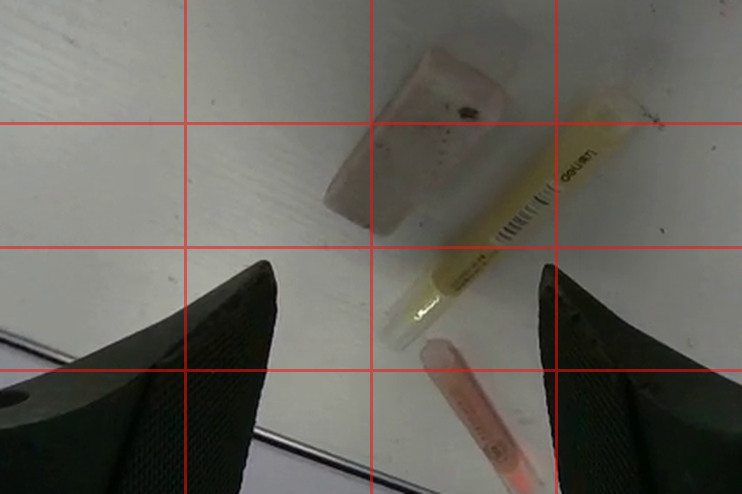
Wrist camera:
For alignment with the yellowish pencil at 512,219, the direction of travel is right.
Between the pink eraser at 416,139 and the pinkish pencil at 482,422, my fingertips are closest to the pink eraser.
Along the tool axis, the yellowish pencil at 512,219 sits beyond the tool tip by 2.4 centimetres.
